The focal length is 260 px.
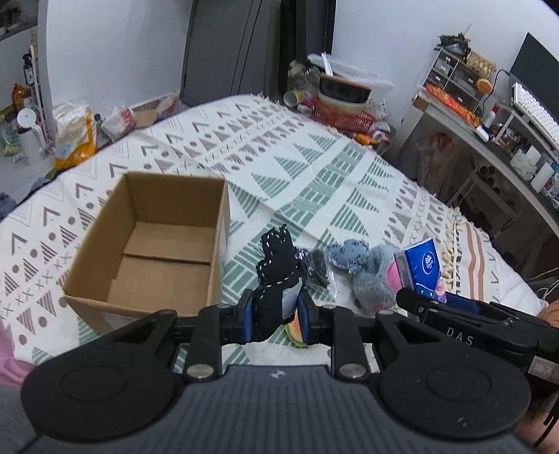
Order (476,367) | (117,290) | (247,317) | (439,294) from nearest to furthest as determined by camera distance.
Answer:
1. (476,367)
2. (247,317)
3. (439,294)
4. (117,290)

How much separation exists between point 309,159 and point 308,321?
1.705 feet

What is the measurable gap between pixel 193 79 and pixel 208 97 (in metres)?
0.186

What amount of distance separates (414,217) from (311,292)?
32.1 centimetres

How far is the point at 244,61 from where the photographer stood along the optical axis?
1.197m

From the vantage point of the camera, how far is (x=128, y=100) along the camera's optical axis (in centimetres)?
120.2

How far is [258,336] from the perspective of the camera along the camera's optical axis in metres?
0.126

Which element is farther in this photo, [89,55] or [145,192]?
[89,55]

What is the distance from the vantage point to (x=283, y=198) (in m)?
0.473

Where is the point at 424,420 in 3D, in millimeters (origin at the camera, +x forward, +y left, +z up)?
(38, -31, -40)

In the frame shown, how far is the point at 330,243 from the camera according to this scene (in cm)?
41.5

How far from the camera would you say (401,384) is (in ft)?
0.166

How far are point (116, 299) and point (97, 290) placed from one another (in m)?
0.034

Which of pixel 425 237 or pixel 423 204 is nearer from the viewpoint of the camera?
pixel 425 237

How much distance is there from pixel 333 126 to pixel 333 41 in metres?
0.565

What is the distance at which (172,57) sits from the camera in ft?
4.162

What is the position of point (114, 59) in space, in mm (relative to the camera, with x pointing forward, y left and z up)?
(940, 854, 912)

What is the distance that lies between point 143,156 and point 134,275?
0.273 metres

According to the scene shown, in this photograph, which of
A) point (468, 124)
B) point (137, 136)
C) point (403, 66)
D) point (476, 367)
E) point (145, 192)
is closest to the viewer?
point (476, 367)

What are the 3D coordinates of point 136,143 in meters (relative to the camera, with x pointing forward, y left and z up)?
(0.485, 0.305, 0.195)

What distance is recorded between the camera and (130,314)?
0.639 ft

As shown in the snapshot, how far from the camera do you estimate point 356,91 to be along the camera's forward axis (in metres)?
0.641

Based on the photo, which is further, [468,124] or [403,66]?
[403,66]
